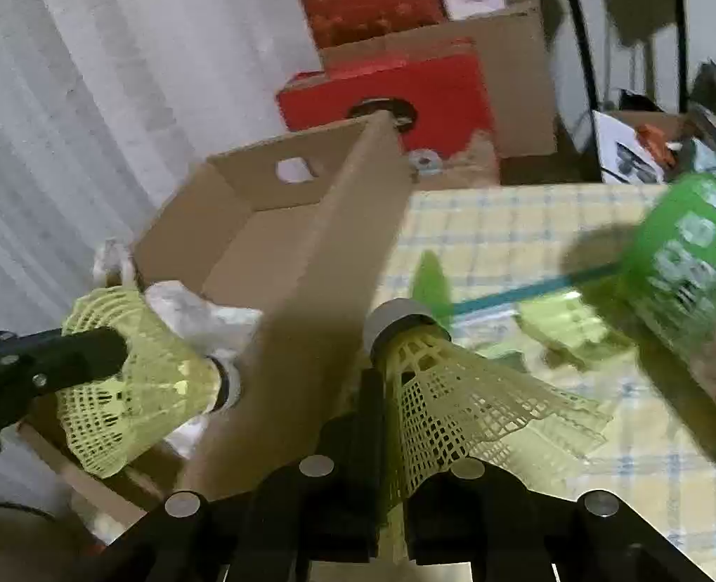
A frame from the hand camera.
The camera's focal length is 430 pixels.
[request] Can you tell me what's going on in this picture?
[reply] Black gripper parts are in front of two yellow shuttlecocks, with an open cardboard box on the left and a checked cloth holding green items on the right.
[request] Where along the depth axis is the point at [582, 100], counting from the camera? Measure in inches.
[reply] 35.1 in.
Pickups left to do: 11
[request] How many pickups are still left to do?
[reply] 11 pickups
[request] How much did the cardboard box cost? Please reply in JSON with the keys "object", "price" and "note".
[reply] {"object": "cardboard box", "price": null, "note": "The price can't be told from the photo."}
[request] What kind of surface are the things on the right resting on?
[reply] A yellow, white and blue checked cloth
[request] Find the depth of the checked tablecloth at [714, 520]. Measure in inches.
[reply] 5.6 in.
